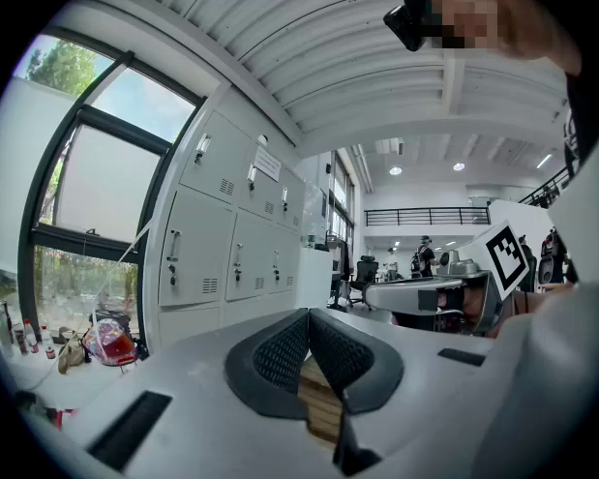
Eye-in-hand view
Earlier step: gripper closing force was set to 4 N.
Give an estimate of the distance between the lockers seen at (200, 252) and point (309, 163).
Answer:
2183 mm.
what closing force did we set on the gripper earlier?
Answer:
The gripper closing force was set to 4 N.
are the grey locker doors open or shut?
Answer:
shut
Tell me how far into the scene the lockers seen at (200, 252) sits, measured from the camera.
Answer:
531 mm.
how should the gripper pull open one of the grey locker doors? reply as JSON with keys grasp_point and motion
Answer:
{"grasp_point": "door handle", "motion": "make sure it's unlocked, then pull gently and let the door swing on its hinge"}
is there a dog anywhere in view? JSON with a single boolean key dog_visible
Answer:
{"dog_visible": false}
